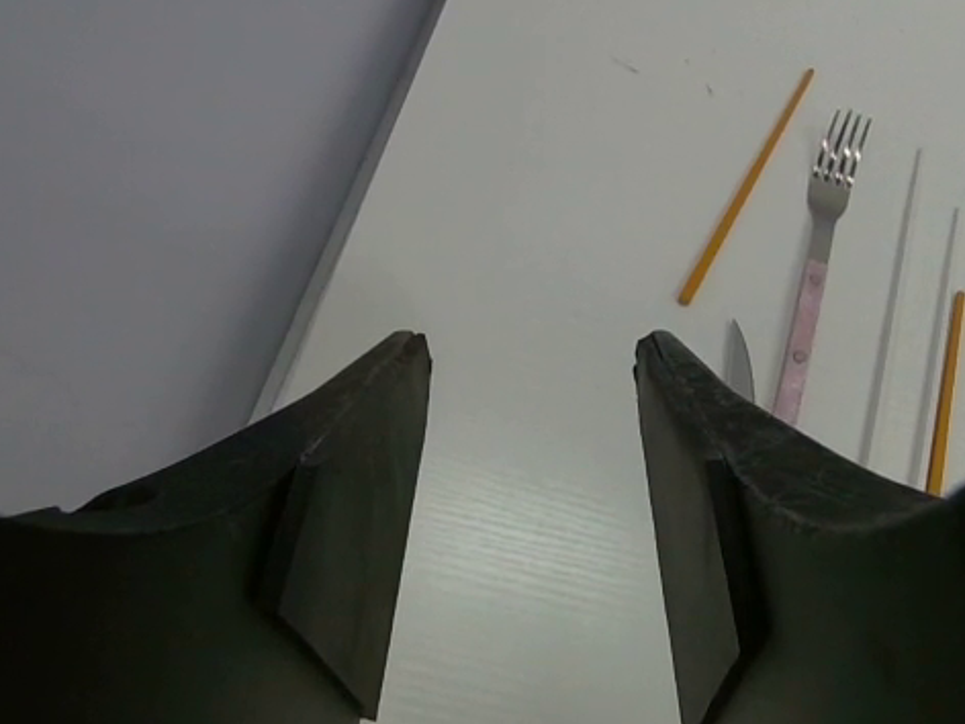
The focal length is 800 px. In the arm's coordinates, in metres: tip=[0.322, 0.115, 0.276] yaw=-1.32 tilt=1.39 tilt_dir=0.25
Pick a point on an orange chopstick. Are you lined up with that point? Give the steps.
Orange chopstick: pixel (771, 142)
Where the gripper would land if it went straight down: (533, 552)
Gap right in the picture ≈ 0.142 m
Gap up in the picture ≈ 0.235 m
Picture right, in the arm's axes = (cos(yaw), sin(yaw)) = (cos(-1.32), sin(-1.32)) = (0.248, -0.969)
Picture up, in the arm's axes = (-sin(yaw), cos(yaw)) = (0.969, 0.248)
Move = gap right · picture right + gap up · picture up = 0.142 · (0.248, -0.969) + 0.235 · (0.969, 0.248) = (0.263, -0.079) m
Target = tip + move = (0.322, 0.115) + (0.263, -0.079) = (0.585, 0.036) m
Distance to move = √(0.263² + (-0.079)²) = 0.275 m
Lined up (within 0.02 m)? 0.275 ≥ 0.02, so no
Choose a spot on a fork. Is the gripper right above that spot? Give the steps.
Fork: pixel (835, 166)
Where the gripper would land if it went straight down: (533, 552)
Gap right in the picture ≈ 0.178 m
Gap up in the picture ≈ 0.219 m
Picture right, in the arm's axes = (cos(yaw), sin(yaw)) = (cos(-1.32), sin(-1.32)) = (0.248, -0.969)
Picture up, in the arm's axes = (-sin(yaw), cos(yaw)) = (0.969, 0.248)
Move = gap right · picture right + gap up · picture up = 0.178 · (0.248, -0.969) + 0.219 · (0.969, 0.248) = (0.256, -0.118) m
Target = tip + move = (0.322, 0.115) + (0.256, -0.118) = (0.578, -0.003) m
Distance to move = √(0.256² + (-0.118)²) = 0.282 m
Lined up (within 0.02 m)? 0.282 ≥ 0.02, so no
